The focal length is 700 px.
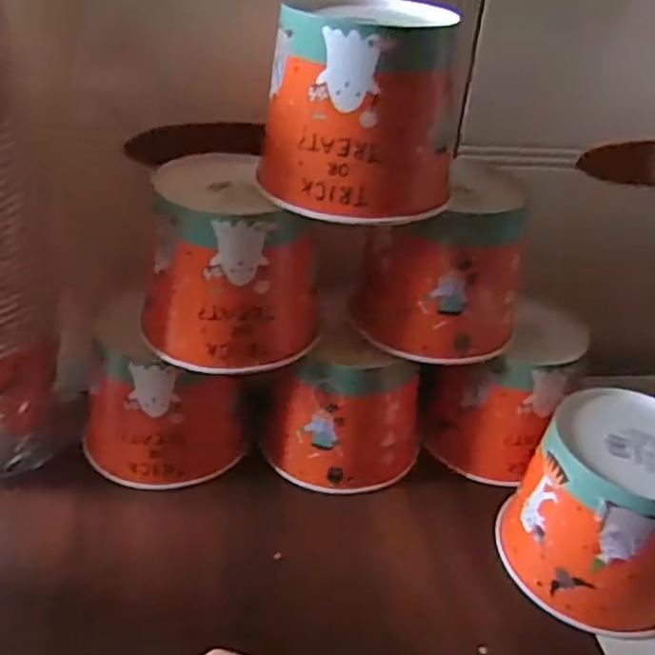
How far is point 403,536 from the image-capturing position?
0.629 metres

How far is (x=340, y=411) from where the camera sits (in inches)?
24.50

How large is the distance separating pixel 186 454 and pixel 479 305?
0.295 metres

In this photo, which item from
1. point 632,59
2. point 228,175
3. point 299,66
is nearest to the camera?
point 299,66

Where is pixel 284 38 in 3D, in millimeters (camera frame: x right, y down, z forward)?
(-31, -206, 496)

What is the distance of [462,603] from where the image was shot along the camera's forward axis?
1.879 feet

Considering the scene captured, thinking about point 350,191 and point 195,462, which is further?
point 195,462

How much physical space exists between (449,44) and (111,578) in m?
0.495

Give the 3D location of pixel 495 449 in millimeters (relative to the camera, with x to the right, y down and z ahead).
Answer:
(162, 118, 669)

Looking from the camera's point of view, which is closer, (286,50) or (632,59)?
(286,50)

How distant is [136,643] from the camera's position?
538mm

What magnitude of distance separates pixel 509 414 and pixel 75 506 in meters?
0.404

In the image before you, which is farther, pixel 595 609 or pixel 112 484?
pixel 112 484

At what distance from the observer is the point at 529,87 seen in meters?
0.787

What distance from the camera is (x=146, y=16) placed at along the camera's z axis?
98.5cm

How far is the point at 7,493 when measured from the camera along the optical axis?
2.058 ft

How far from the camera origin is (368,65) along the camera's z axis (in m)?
0.469

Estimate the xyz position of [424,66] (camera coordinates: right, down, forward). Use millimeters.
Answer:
(69, -186, 495)

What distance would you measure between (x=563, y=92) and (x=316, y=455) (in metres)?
0.483

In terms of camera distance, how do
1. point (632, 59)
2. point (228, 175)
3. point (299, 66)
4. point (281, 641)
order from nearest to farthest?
point (299, 66), point (281, 641), point (228, 175), point (632, 59)

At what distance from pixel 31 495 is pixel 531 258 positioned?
615 mm

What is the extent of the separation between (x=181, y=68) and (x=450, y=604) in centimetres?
80.8

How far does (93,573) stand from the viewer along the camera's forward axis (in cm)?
57.2
